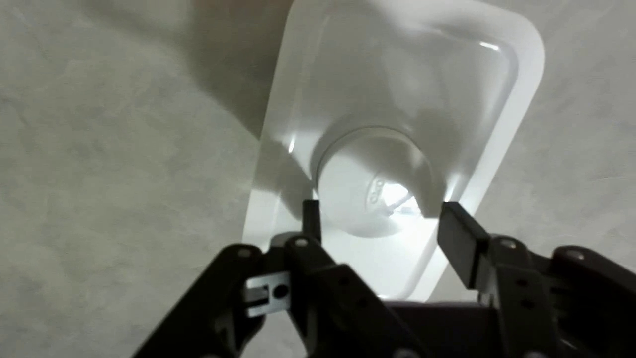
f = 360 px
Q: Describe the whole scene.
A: A glossy white rectangular tray with rounded corners sits on a mottled grey surface, with a round white lid-like object inside it. The black jaws of a gripper reach in from the bottom of the view. Shadows fall across the tray and the surface, and bright light reflects off the round object.
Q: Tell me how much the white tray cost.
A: I can't tell what the tray cost from a photo.
Q: I want to know how far the point seen at x=362, y=168 is from the lid seen at x=353, y=74. Answer in centimeters.
A: 4.0
Q: Compute the norm of the vector from the spot at x=18, y=98 to the spot at x=270, y=177. Answer in centimeters.
A: 29.0
Q: How far apart, point to point, are the spot at x=124, y=74 and the spot at x=485, y=137, in centimeters?
A: 28.8
